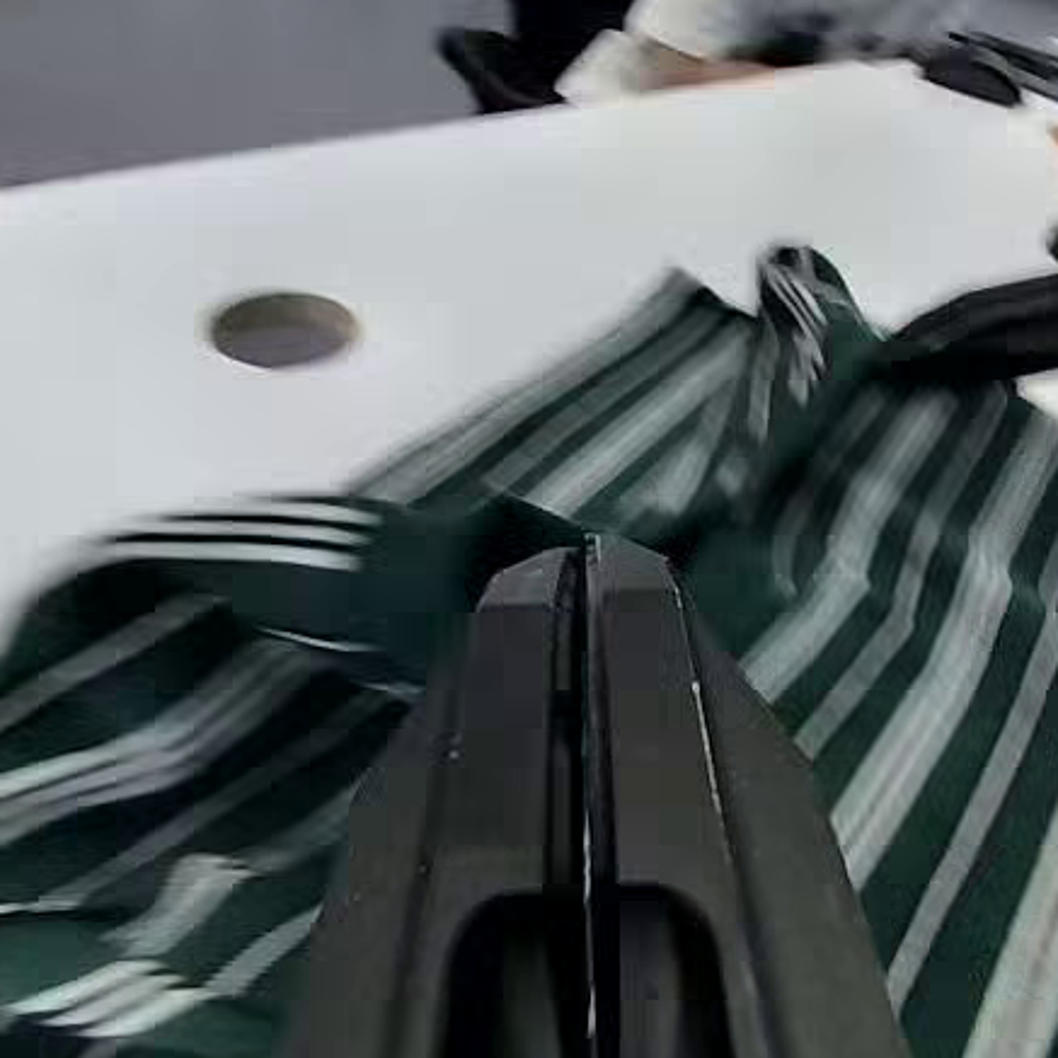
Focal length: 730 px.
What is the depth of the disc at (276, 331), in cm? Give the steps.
Real span: about 6.3 cm
Opposite edges: (209, 331), (359, 331)
Span in the image = 359 - 209 = 150 px
Distance = focal length * real span / span in the image = 730 * 6.3 / 150 = 30.7 cm
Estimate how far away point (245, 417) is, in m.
0.282
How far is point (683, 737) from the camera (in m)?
0.062
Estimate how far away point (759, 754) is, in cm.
6.1
